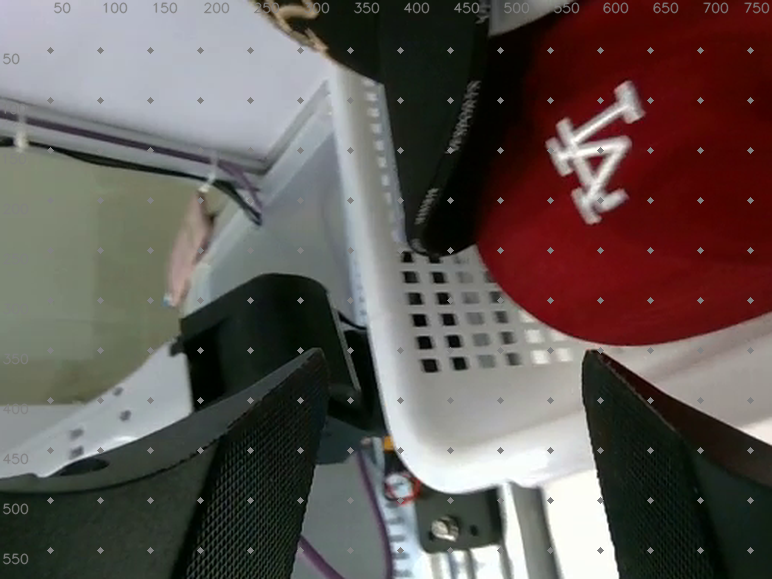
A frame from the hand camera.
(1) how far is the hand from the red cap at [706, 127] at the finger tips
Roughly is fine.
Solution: 9 centimeters
